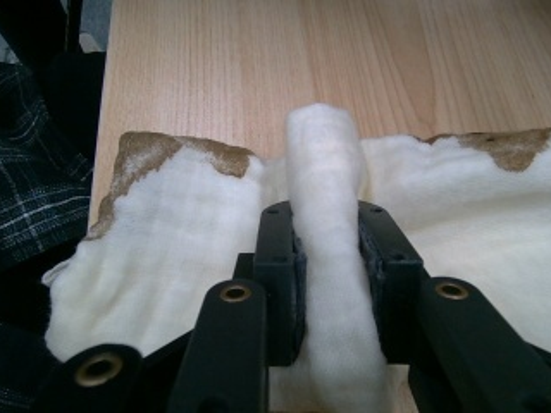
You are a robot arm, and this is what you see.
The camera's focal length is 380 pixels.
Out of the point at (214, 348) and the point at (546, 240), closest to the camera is the point at (214, 348).
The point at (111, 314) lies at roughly 9.4 cm from the camera.
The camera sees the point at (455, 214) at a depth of 9.9 cm.
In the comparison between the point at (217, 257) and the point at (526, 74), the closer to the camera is the point at (217, 257).
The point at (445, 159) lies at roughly 10.4 cm from the camera.
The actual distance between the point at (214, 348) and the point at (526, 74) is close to 14.6 cm.
